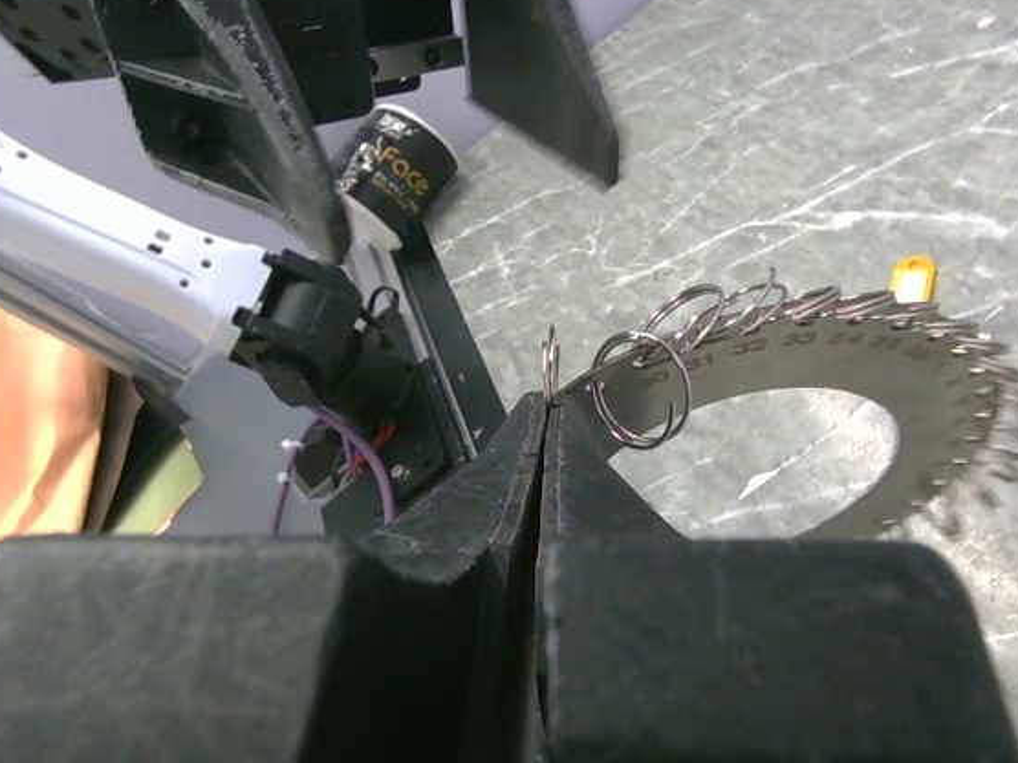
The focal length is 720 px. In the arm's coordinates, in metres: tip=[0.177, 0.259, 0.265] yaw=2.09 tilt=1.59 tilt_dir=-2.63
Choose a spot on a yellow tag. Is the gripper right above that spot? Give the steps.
Yellow tag: at (916, 273)
Going straight down, the gripper lands at: (851, 691)
Error right in the picture ≈ 0.089 m
Error up in the picture ≈ 0.207 m
Picture right, in the arm's axes = (cos(yaw), sin(yaw)) = (cos(2.09), sin(2.09)) = (-0.496, 0.868)
Picture up, in the arm's axes = (-sin(yaw), cos(yaw)) = (-0.868, -0.496)
Move = error right × picture right + error up × picture up = 0.089 × (-0.496, 0.868) + 0.207 × (-0.868, -0.496) = (-0.224, -0.025) m
Target = tip + move = (0.177, 0.259) + (-0.224, -0.025) = (-0.047, 0.234) m
Distance to move = √((-0.224)² + (-0.025)²) = 0.225 m
Lined up (within 0.02 m)? 0.225 ≥ 0.02, so no
